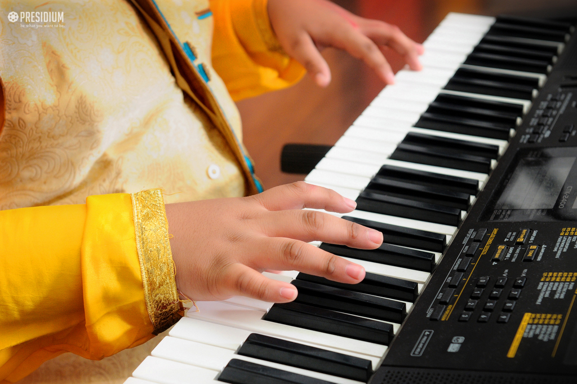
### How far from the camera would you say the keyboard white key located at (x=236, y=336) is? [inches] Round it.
I'd say 22 inches.

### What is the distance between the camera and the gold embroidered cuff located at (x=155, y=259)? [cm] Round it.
Its depth is about 57 centimetres.

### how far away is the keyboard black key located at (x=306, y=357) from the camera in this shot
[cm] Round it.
It's 53 centimetres away.

